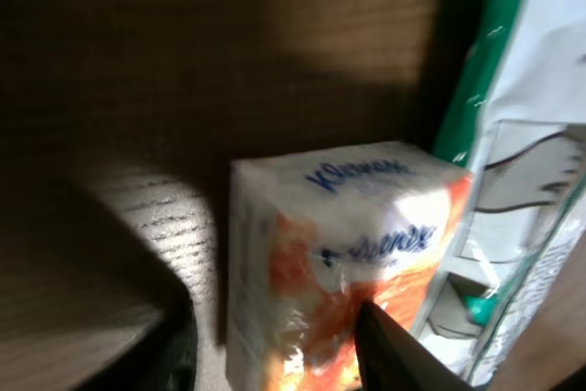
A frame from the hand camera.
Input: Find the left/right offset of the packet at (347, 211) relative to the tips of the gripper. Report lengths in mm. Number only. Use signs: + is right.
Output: +14
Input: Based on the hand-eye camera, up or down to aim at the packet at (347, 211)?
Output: up
